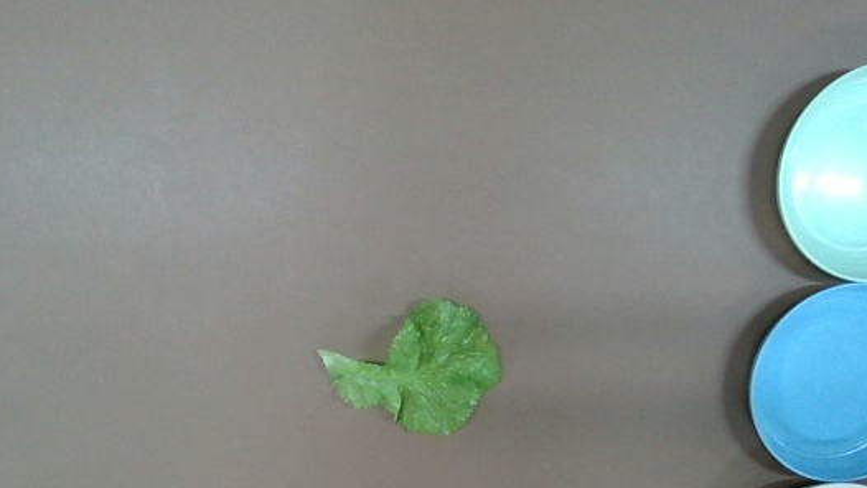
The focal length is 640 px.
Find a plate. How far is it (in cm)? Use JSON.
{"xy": [846, 155], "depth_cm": 59.1}
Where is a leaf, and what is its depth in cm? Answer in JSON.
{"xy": [439, 370], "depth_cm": 60.1}
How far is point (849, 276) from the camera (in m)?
0.600
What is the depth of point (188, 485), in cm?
62.1
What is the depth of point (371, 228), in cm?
59.1
